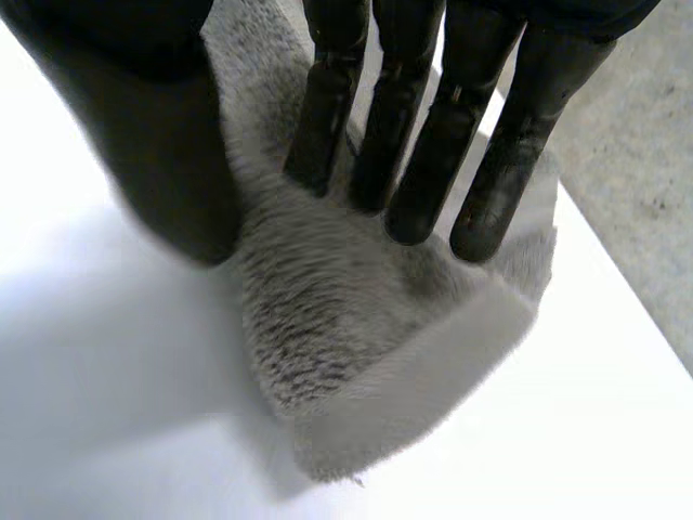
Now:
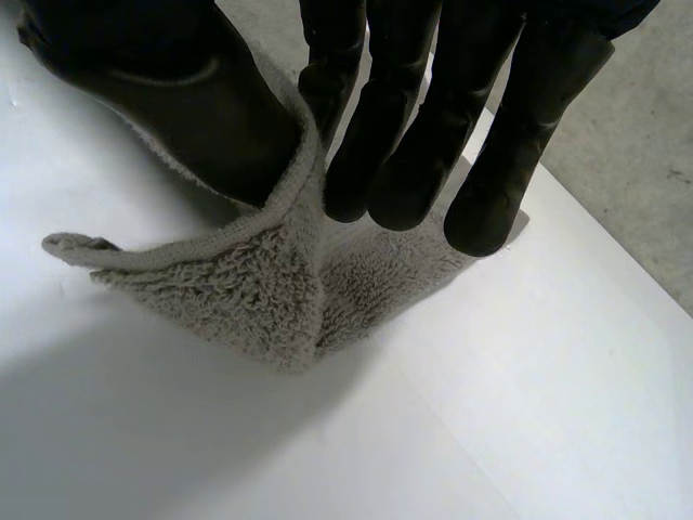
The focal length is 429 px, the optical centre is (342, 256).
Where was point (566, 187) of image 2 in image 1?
[660, 328]
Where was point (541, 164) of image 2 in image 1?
[634, 292]
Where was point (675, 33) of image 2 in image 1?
out of view
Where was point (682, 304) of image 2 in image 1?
out of view
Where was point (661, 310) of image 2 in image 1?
out of view
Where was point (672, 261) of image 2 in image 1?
out of view
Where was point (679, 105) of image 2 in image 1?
out of view
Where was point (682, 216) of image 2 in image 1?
out of view
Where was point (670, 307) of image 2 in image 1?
out of view
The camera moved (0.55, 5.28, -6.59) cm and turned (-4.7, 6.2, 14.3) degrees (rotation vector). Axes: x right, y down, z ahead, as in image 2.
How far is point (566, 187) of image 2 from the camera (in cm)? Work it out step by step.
Match in image 1: (660, 328)
Lens distortion: small
With the camera's turn undone = (660, 328) rotated by (4.7, -6.2, -14.3) degrees = (596, 220)
Disparity in y = 220 - 187 = 33 px
Pixels from centre = 220 - 256 = -36 px
Depth = (focal length × move down - pixels from centre × move ahead) / disparity = (429 × 5.28 - (-36) × (-6.59)) / 33 = (2265.12 - 237.24) / 33 = 2027.88 / 33 = 61.5 cm
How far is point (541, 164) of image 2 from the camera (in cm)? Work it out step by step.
Match in image 1: (634, 292)
Lens distortion: small
With the camera's turn undone = (634, 292) rotated by (4.7, -6.2, -14.3) degrees = (567, 193)
Disparity in y = 193 - 164 = 29 px
Pixels from centre = 193 - 256 = -63 px
Depth = (focal length × move down - pixels from centre × move ahead) / disparity = (429 × 5.28 - (-63) × (-6.59)) / 29 = (2265.12 - 415.17) / 29 = 1849.95 / 29 = 63.8 cm
